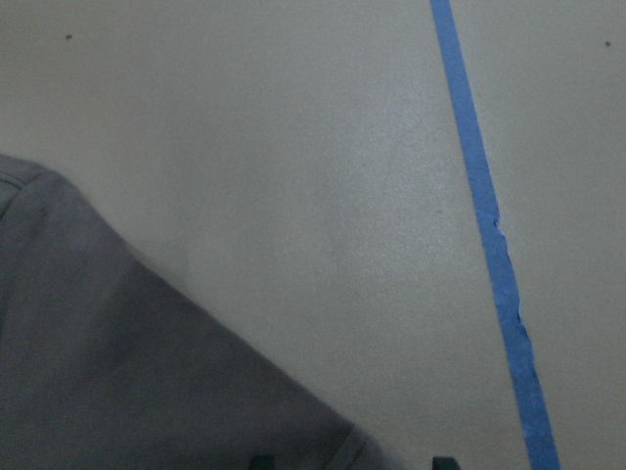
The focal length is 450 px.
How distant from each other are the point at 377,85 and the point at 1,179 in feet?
0.65

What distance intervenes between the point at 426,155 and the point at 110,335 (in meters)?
0.16

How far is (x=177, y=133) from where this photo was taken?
234mm

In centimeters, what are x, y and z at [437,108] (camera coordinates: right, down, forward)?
(6.1, -6.2, 22.3)

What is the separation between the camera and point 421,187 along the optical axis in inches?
8.14

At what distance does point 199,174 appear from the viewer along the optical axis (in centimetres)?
22.3

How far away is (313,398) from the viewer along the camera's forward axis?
17.6 cm

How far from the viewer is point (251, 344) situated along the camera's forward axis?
18.8cm

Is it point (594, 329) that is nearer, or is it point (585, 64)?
point (594, 329)

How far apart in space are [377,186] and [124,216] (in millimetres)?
121

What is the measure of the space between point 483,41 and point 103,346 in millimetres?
236

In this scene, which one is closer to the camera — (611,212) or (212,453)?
(212,453)

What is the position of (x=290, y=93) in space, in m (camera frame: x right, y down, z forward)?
(-0.013, -0.073, 0.236)

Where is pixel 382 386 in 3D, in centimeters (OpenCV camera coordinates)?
(2.7, 5.9, 17.5)

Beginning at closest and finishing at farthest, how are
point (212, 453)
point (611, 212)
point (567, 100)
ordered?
point (212, 453) → point (611, 212) → point (567, 100)

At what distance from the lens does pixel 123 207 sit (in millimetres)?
220

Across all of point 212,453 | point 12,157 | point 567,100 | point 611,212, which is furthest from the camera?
point 12,157

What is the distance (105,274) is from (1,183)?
0.08 metres

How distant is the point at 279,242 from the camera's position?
0.20 meters

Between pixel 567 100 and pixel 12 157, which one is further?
pixel 12 157

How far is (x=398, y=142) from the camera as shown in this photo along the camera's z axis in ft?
0.71

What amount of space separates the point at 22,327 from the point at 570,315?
0.762 feet

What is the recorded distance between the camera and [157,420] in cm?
17.9
